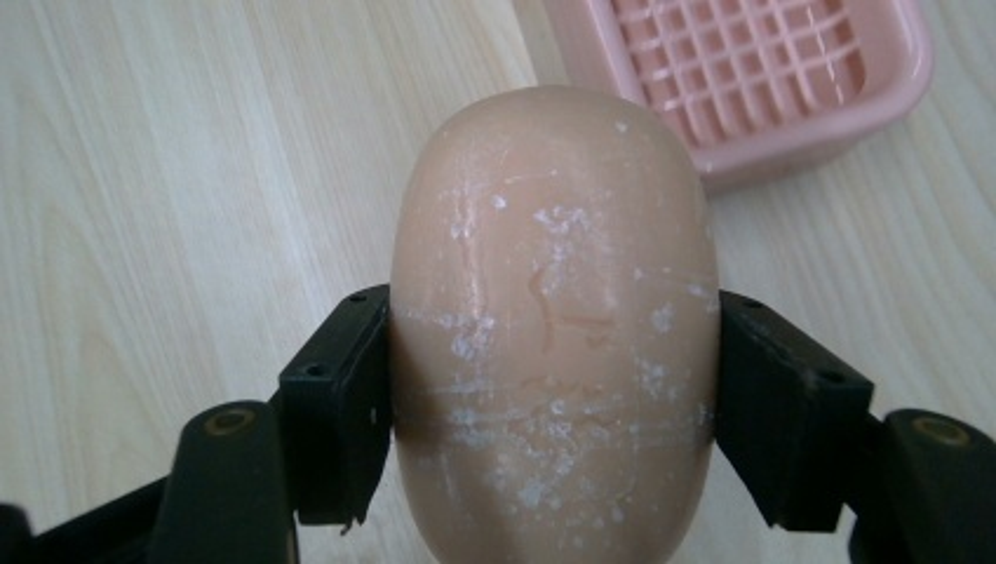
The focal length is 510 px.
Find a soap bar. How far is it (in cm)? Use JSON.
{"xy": [555, 292], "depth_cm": 7.1}
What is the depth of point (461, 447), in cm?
7.4
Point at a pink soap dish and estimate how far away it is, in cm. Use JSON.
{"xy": [748, 104], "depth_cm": 14.5}
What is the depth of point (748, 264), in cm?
16.2
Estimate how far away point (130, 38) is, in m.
0.17
